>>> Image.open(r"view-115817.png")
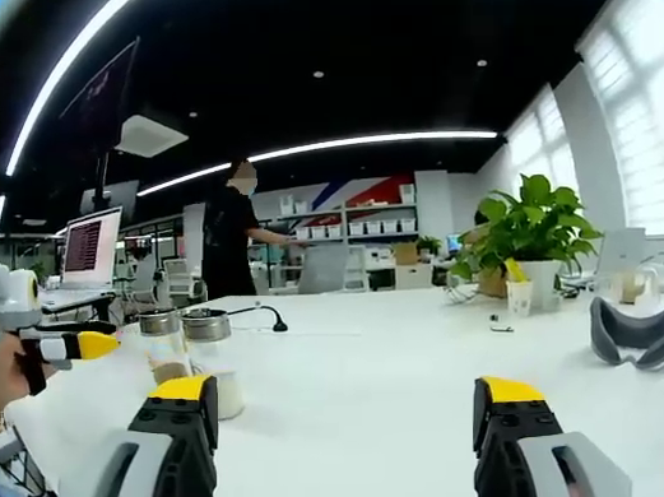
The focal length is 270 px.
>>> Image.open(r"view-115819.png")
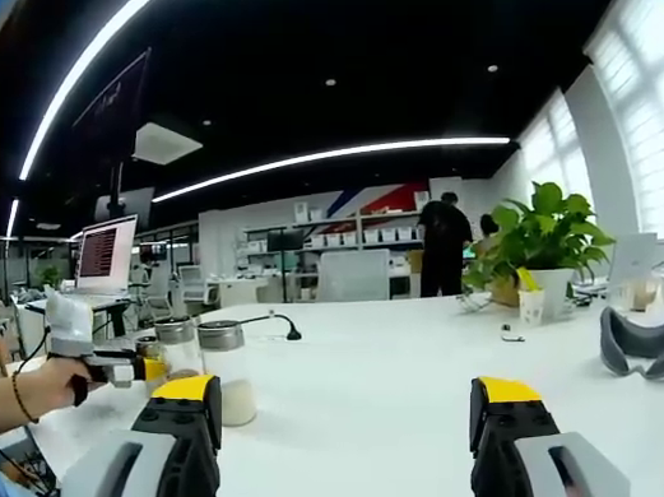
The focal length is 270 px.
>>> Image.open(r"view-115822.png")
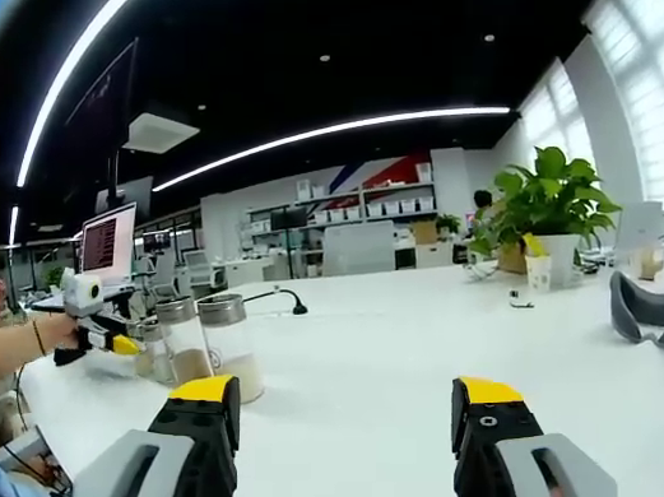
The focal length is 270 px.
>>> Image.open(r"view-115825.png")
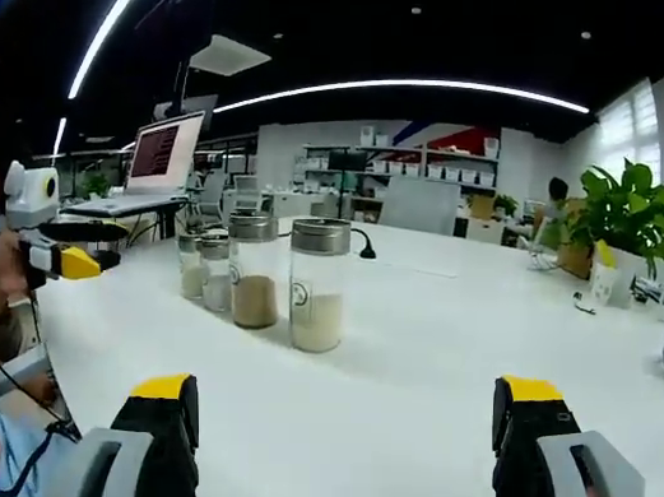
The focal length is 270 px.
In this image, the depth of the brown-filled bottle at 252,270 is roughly 27 cm.
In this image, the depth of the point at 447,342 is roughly 27 cm.
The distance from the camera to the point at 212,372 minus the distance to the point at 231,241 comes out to -7 cm.
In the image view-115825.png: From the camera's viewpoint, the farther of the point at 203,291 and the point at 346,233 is the point at 203,291.
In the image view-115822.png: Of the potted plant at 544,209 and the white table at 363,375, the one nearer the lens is the white table.
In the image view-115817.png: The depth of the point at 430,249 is 313 cm.
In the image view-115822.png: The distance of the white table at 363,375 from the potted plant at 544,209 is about 58 cm.
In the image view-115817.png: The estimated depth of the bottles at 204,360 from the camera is 25 cm.
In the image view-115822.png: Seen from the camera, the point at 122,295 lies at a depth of 58 cm.
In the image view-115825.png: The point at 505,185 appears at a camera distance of 412 cm.
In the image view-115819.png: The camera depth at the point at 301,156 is 385 cm.
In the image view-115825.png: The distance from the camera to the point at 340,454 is 13 cm.
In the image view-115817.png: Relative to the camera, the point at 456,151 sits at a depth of 436 cm.
